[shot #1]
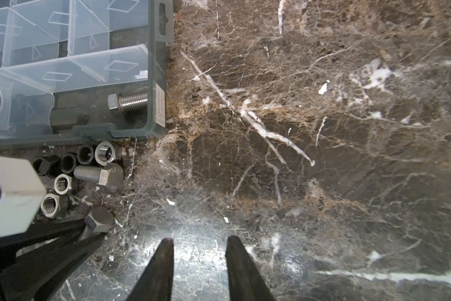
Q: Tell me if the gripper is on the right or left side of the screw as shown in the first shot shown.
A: right
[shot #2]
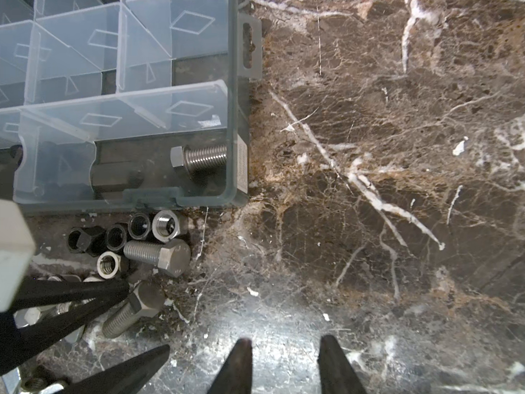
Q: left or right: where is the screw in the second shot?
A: left
